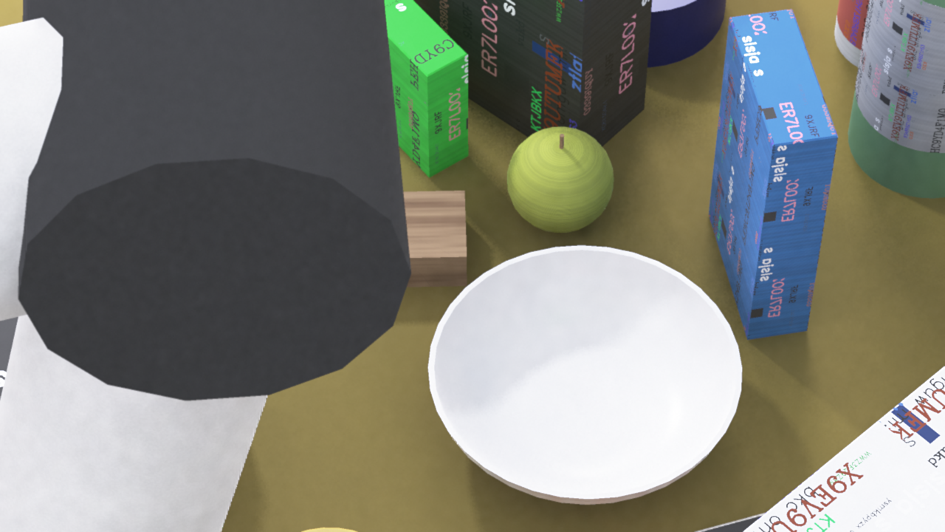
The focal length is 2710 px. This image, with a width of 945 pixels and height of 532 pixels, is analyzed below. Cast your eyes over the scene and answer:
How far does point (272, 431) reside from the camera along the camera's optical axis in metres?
1.46

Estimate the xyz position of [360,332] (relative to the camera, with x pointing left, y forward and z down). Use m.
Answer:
(0.031, 0.757, 0.019)

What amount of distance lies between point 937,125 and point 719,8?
0.18 m

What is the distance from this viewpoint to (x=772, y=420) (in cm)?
146.1

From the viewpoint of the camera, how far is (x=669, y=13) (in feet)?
5.21

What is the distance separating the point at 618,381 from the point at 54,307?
2.507ft

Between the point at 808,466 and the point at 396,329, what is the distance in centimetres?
23.9

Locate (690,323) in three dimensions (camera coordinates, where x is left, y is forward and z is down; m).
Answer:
(-0.119, 1.472, 0.031)

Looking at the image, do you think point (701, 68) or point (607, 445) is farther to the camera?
point (701, 68)

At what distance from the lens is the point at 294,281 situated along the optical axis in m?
0.74

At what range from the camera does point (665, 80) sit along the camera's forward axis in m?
1.61

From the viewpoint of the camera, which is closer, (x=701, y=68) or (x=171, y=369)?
(x=171, y=369)

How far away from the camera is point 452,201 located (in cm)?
152.3

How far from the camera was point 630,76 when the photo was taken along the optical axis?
156.0 cm

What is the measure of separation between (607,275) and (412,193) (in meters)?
0.12

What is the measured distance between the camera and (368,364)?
4.871 ft

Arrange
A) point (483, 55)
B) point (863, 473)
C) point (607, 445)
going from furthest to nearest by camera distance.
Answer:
point (483, 55) > point (607, 445) > point (863, 473)
